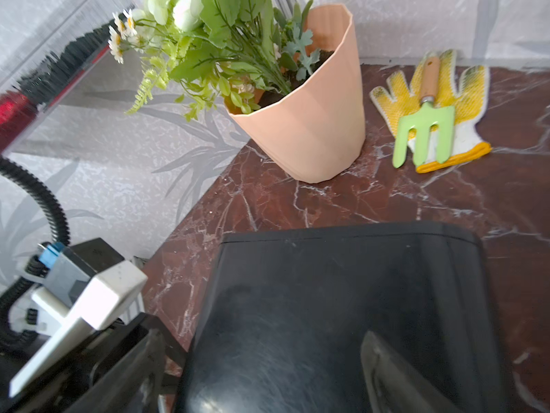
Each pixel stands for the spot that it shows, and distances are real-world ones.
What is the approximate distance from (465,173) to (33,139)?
0.721 metres

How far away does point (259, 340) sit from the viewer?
14.5 cm

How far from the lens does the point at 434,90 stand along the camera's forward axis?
372 mm

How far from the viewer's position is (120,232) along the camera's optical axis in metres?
0.579

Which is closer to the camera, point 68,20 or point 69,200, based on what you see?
point 68,20

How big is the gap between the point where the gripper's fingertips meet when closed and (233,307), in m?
0.077

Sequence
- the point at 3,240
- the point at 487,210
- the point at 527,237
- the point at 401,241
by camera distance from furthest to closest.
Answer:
1. the point at 3,240
2. the point at 487,210
3. the point at 527,237
4. the point at 401,241

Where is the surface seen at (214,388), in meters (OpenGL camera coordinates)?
(-0.039, -0.109, -0.145)

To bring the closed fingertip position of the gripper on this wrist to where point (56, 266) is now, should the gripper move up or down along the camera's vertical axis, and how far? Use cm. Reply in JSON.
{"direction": "up", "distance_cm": 1.8}

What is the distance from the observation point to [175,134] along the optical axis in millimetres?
564

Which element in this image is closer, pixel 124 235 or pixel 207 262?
pixel 207 262

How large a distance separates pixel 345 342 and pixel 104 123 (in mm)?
582

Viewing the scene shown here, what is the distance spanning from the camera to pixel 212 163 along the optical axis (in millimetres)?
650

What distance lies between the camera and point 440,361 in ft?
0.337

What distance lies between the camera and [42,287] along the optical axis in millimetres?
132

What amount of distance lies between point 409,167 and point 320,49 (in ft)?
0.693

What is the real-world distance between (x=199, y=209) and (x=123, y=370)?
530 mm

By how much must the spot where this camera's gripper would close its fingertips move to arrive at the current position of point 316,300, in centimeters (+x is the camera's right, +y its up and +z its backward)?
(3.0, -0.1, -4.5)

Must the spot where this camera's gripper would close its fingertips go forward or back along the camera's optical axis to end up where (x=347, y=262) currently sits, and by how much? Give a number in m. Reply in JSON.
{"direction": "forward", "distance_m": 0.047}

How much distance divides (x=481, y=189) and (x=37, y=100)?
24.69 inches

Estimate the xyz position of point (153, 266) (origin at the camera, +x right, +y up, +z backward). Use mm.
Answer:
(-308, -140, -561)

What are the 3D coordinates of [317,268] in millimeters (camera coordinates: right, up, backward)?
(26, -37, -149)

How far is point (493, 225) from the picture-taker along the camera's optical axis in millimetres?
273

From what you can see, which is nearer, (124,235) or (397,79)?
(397,79)

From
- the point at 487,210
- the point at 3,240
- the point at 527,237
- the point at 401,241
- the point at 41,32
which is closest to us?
the point at 401,241

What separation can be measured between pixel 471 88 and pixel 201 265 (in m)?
0.528

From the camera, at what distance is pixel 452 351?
0.338ft
